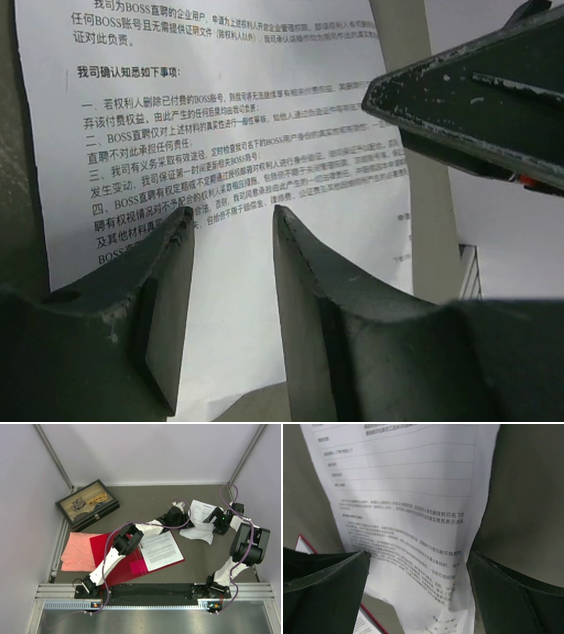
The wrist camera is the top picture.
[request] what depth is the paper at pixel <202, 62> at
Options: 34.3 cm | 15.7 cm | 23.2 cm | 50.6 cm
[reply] 15.7 cm
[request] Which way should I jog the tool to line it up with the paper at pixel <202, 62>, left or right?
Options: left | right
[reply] left
